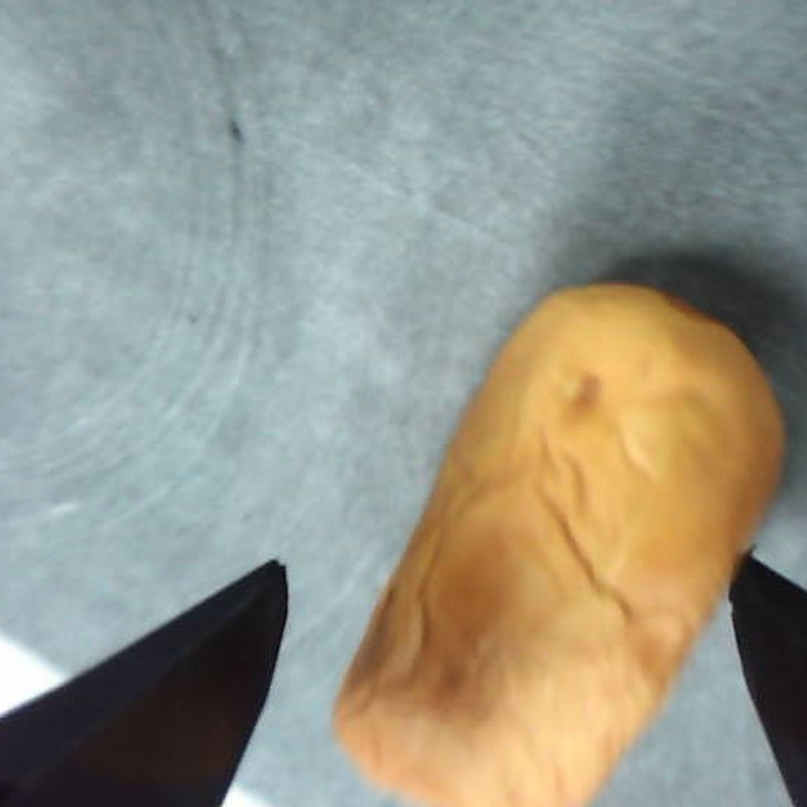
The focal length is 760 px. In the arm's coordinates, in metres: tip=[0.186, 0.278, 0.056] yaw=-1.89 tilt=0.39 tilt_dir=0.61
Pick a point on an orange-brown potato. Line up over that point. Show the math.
Orange-brown potato: at (607, 478)
Spot straight below the gripper: (514, 582)
Offset right in the image ≈ 0.017 m
Offset up in the image ≈ 0.021 m
Image right, in the arm's axes = (cos(yaw), sin(yaw)) = (cos(-1.89), sin(-1.89)) = (-0.314, -0.949)
Image up, in the arm's axes = (-sin(yaw), cos(yaw)) = (0.949, -0.314)
Move = offset right * image right + offset up * image up = 0.017 * (-0.314, -0.949) + 0.021 * (0.949, -0.314) = (0.015, -0.023) m
Target = tip + move = (0.186, 0.278) + (0.015, -0.023) = (0.201, 0.255) m
Distance to move = sqrt(0.015^2 + (-0.023)^2) = 0.027 m
Lined up already (within 0.02 m)? 0.027 >= 0.02, so no
